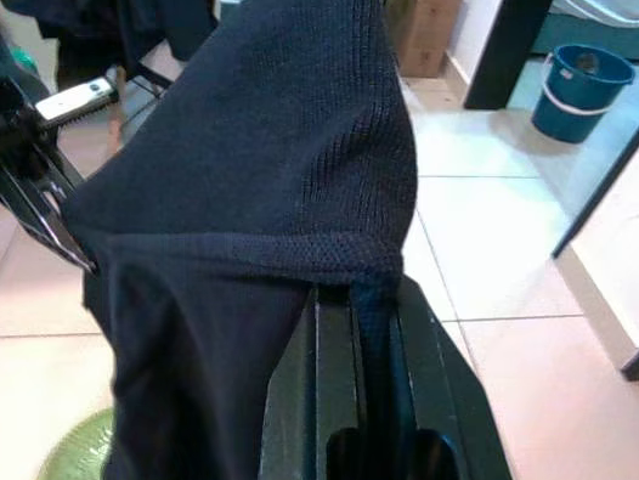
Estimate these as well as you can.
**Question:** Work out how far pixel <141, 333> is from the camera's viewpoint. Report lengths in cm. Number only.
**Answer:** 16.2

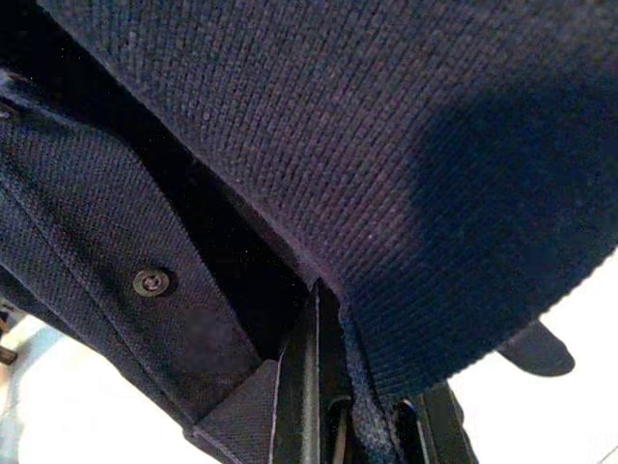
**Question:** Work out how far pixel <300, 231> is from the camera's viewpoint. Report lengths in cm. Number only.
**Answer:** 6.8

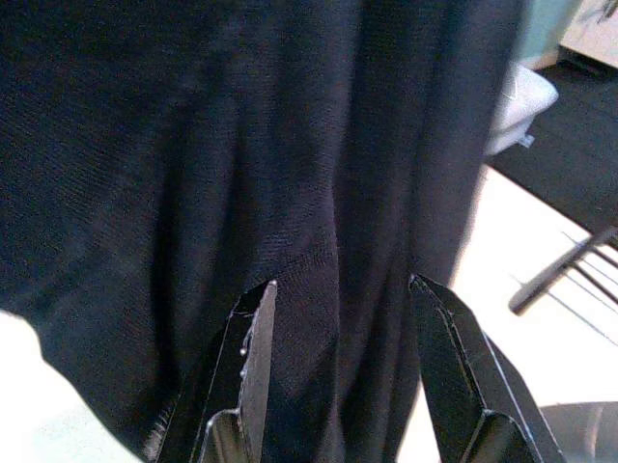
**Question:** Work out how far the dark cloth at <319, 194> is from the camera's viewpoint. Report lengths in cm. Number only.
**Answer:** 10.0

